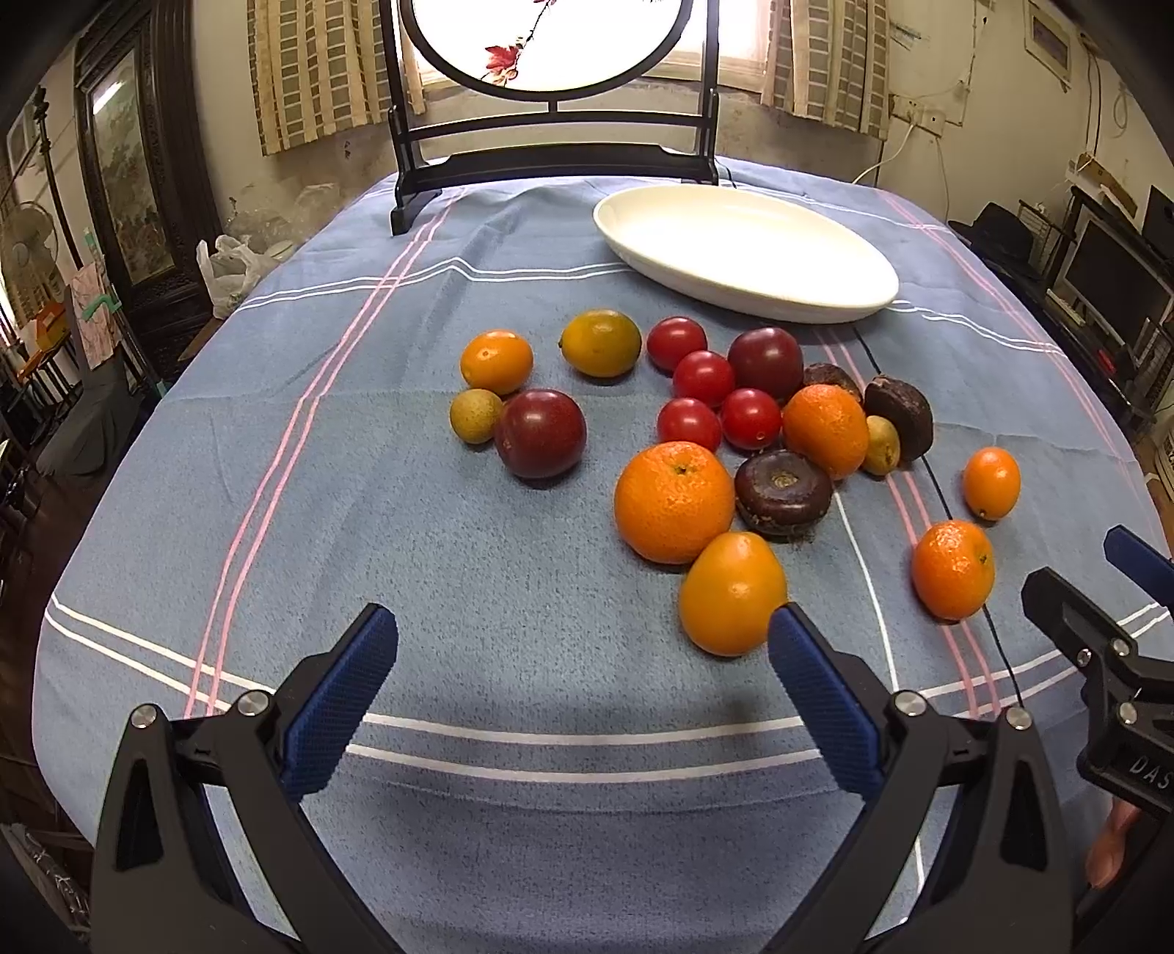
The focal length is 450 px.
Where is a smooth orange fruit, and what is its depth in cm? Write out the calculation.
Location: (674, 492)
Opposite edges: (626, 542), (718, 459)
Size in pixels = √((718 − 626)² + (542 − 459)²) = 124 px
Physical size ≈ 4.5 cm
Distance = focal length × physical size ÷ size in pixels = 450 × 4.5 ÷ 124 = 16.3 cm
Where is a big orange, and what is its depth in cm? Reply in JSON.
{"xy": [825, 425], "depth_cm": 17.1}
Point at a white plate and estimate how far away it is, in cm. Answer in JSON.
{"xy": [739, 249], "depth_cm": 33.8}
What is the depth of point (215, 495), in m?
0.194
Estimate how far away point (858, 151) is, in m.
0.800
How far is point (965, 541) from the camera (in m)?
0.135
